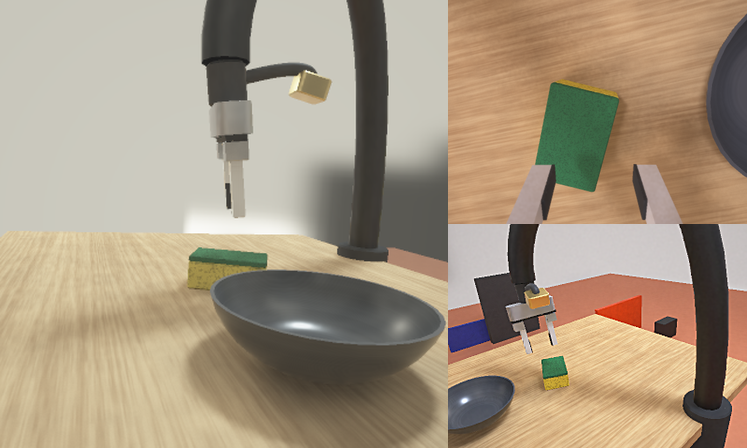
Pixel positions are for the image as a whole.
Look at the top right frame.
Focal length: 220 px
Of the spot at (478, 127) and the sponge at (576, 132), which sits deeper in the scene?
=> The spot at (478, 127) is the more distant one.
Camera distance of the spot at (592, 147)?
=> The camera is 19.4 cm from the spot at (592, 147).
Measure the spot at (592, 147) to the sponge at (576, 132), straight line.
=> The distance is about 1.9 cm.
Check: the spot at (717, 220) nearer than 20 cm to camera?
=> No
